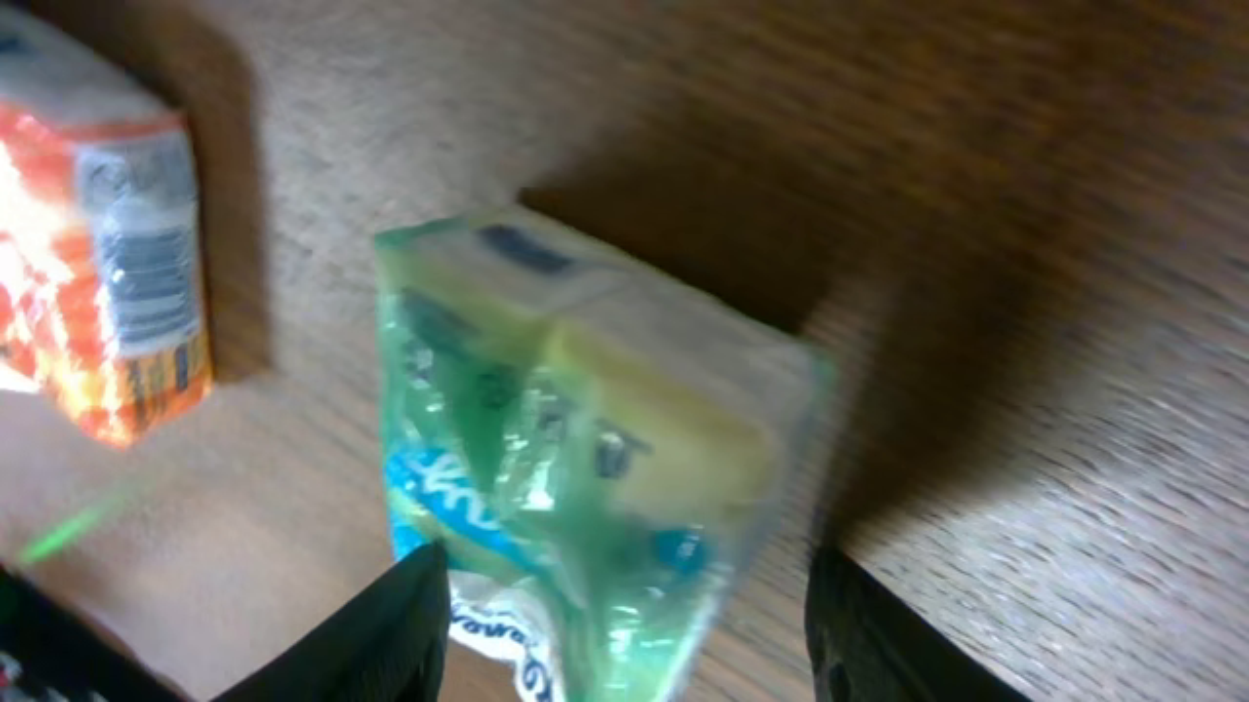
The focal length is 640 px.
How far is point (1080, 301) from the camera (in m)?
0.07
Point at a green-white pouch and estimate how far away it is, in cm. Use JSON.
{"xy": [600, 408], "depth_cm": 6.5}
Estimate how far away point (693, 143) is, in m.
0.07
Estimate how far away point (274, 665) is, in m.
0.06
